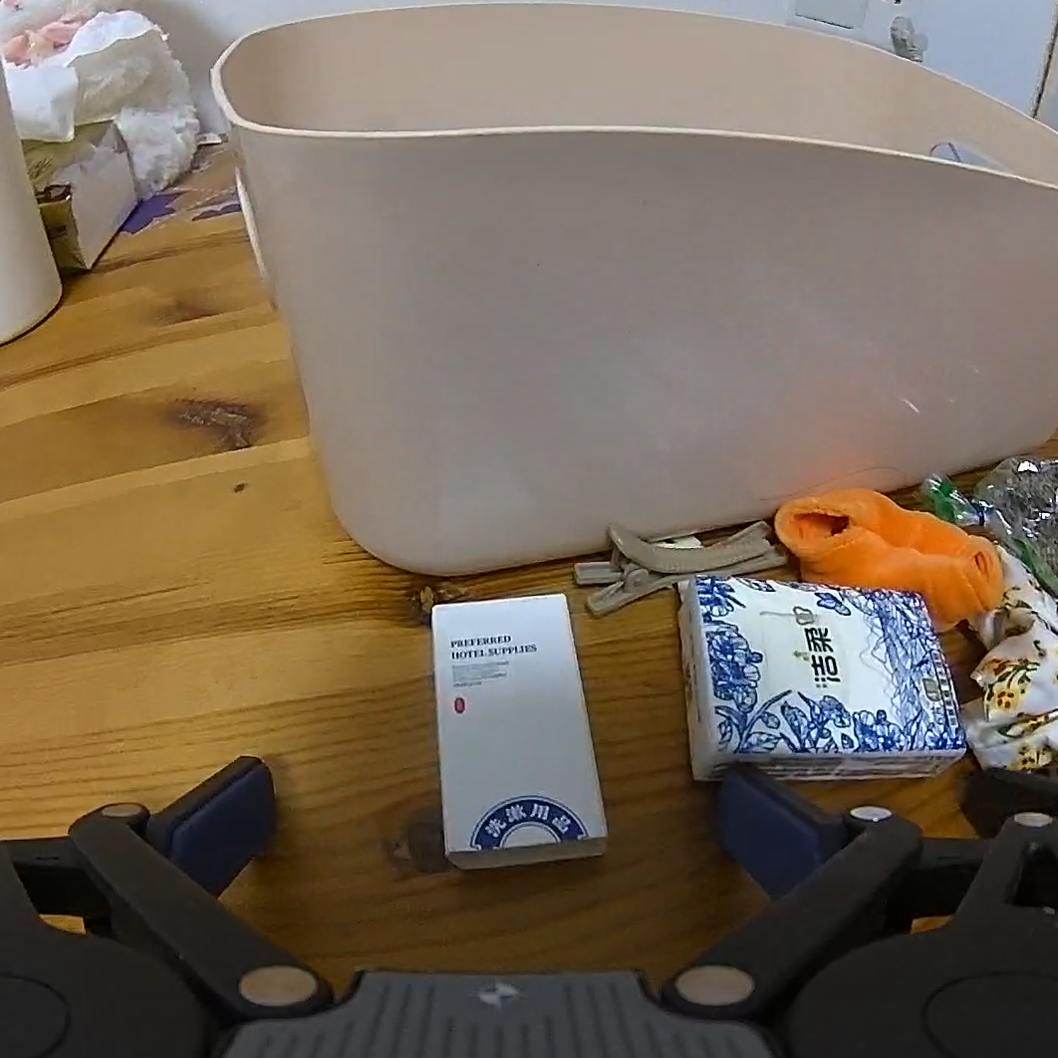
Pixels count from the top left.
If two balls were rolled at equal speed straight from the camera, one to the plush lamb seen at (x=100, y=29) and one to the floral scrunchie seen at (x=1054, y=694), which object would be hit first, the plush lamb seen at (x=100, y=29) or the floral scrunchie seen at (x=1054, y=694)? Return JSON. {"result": "the floral scrunchie"}
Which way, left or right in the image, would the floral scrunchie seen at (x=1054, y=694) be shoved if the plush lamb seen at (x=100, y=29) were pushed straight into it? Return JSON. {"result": "right"}
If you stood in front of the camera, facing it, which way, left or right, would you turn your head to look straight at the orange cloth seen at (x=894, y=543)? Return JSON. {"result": "left"}
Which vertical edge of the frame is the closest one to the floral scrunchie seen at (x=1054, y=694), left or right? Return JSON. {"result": "right"}
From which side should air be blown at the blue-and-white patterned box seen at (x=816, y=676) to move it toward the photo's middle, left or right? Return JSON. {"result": "right"}
